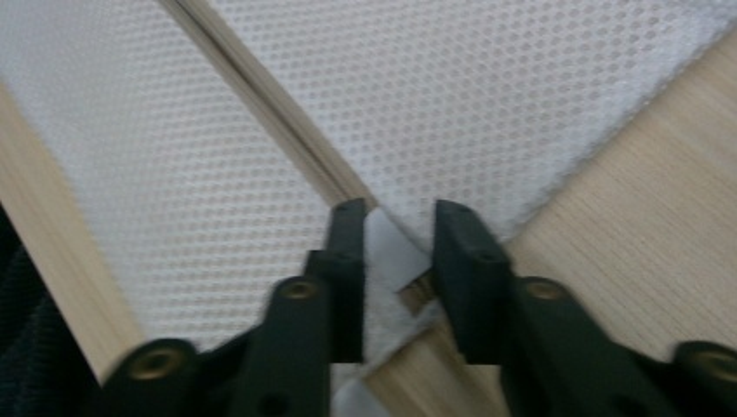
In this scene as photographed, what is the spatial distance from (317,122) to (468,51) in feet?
0.18

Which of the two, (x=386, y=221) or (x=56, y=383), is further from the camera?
(x=56, y=383)

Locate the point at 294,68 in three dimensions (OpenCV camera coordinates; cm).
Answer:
(-2.7, -5.1, 13.7)

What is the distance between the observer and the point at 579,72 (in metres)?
0.12

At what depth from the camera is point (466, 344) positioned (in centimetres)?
7.4

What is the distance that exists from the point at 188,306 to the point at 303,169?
0.06 metres

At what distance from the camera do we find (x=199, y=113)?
0.462 ft

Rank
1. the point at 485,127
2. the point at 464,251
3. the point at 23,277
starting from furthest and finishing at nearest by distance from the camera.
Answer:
the point at 23,277 → the point at 485,127 → the point at 464,251

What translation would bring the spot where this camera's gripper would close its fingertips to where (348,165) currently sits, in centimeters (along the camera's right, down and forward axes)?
(-1.5, -2.1, 1.3)

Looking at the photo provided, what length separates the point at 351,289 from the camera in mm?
72

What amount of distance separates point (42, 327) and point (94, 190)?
6.3 centimetres

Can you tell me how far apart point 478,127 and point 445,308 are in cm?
6.3

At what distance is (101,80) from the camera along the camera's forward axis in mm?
153

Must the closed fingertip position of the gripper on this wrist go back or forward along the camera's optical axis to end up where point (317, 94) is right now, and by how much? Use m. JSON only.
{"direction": "forward", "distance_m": 0.021}

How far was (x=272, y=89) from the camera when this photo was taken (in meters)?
0.14

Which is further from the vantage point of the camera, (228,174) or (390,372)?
(228,174)

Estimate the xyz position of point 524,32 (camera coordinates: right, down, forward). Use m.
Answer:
(0.051, -0.058, 0.123)

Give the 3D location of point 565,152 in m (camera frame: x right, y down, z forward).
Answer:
(0.053, -0.015, 0.100)

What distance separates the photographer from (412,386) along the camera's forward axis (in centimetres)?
11.0

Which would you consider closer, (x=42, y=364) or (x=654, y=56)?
(x=654, y=56)

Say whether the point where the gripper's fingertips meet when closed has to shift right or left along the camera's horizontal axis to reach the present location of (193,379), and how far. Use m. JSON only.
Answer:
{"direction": "left", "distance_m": 0.035}

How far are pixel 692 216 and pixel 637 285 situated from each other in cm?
2.5

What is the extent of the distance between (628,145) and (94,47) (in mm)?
204

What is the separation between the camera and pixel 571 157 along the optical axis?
0.10 m

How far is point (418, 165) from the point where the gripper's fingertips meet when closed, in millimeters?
21

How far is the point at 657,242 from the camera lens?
0.348 ft

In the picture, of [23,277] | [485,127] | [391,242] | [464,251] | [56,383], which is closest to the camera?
[464,251]
